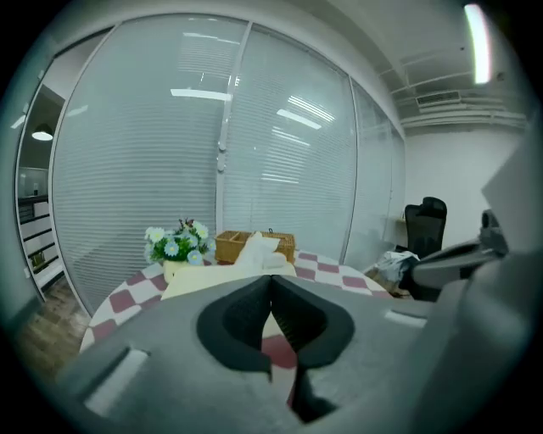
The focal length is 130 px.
Query: Estimate the distance from the camera to pixel [286, 149]. Report lengths in centimeters.
Result: 67.7cm
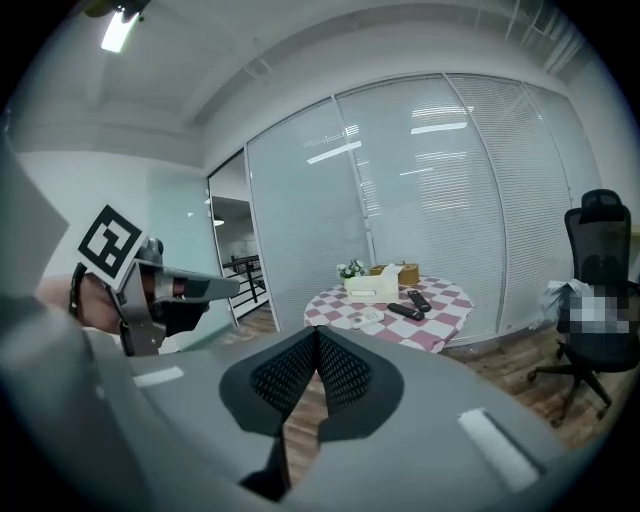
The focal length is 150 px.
Query: Estimate the distance from the camera to pixel [253, 152]. Report lengths in centimeters.
Result: 141.4cm
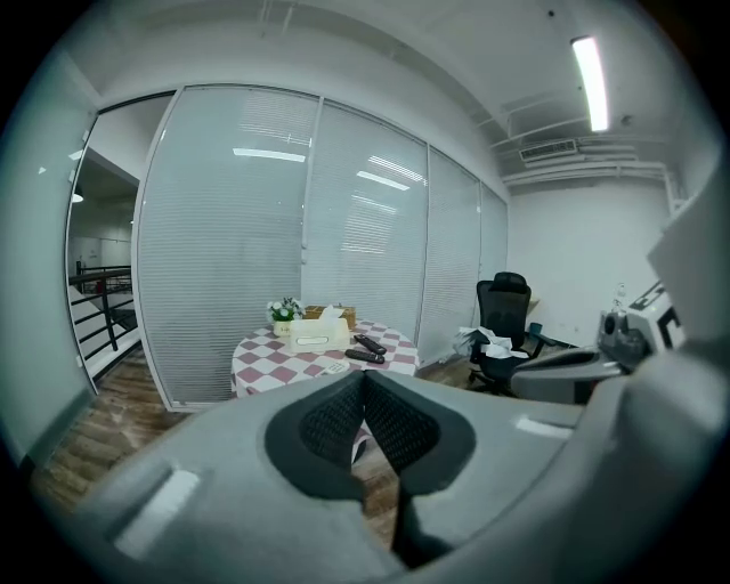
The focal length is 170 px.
Query: Estimate the distance from the camera to pixel [278, 151]. Report lengths in centimeters.
Result: 85.5cm
